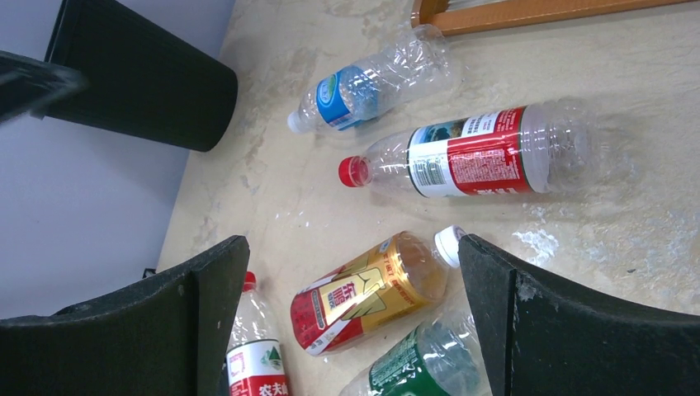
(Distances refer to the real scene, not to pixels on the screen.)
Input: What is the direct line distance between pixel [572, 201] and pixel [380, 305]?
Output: 16.5 centimetres
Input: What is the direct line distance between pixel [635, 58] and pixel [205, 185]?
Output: 67.7 centimetres
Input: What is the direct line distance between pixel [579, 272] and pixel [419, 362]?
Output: 12.8 centimetres
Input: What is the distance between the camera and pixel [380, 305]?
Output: 28.7 centimetres
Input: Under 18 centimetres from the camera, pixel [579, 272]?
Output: No
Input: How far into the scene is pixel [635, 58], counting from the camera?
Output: 24.9 centimetres
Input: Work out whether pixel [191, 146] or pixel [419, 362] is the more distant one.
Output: Pixel [191, 146]
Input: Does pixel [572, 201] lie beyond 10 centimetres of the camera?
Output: Yes
